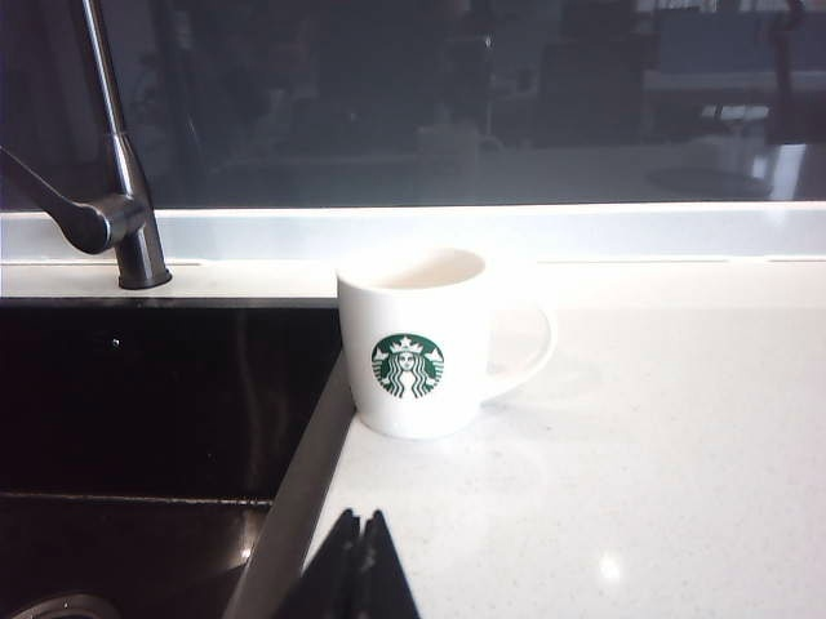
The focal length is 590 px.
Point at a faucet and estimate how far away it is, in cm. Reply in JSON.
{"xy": [119, 219], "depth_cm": 51.7}
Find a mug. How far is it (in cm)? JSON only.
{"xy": [417, 312], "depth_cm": 29.0}
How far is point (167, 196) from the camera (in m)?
0.639
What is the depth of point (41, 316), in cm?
50.0
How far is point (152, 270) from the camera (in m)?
0.577
